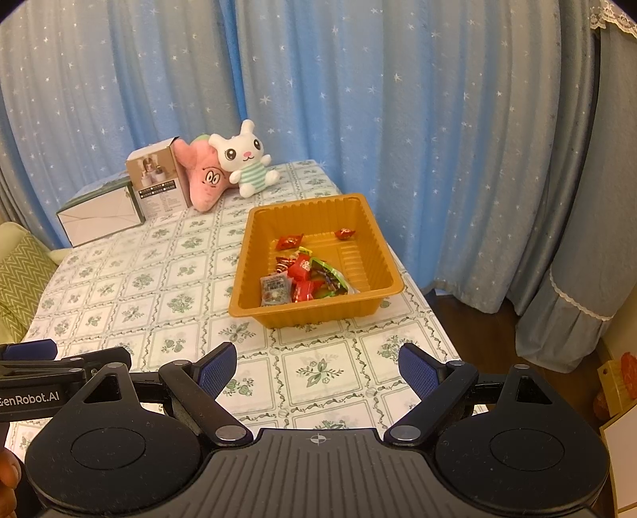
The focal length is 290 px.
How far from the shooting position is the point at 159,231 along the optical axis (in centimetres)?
65.5

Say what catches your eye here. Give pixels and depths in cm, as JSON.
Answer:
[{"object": "floral checked cloth", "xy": [159, 287], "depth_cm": 49.9}, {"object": "white carton", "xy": [100, 217], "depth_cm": 65.2}, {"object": "pink plush", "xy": [205, 179], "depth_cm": 69.0}, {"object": "small product box", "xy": [159, 181], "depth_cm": 66.6}, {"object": "orange plastic tray", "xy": [374, 247], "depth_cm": 43.3}, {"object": "white rabbit plush", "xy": [245, 159], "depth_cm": 66.8}]

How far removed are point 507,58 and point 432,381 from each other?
3.552ft

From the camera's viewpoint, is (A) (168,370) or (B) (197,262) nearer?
(A) (168,370)

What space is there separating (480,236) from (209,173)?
3.394 feet

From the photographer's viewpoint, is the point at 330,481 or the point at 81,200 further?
the point at 81,200

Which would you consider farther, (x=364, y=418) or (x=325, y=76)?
(x=325, y=76)

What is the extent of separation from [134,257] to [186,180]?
260 millimetres

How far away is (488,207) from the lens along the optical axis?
39.62 inches

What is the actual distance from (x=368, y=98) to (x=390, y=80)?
0.093 meters

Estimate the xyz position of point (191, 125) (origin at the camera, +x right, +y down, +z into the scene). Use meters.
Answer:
(-0.419, -0.500, 0.837)

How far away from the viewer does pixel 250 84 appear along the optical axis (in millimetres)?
720

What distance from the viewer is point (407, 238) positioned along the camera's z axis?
1.092 m

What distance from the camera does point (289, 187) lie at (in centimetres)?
73.6

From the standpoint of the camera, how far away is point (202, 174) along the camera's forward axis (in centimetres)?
69.0

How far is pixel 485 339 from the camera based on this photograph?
1.190m

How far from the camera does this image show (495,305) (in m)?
1.218

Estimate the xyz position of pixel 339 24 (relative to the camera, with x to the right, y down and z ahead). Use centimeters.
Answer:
(6.5, -73.6, 64.0)
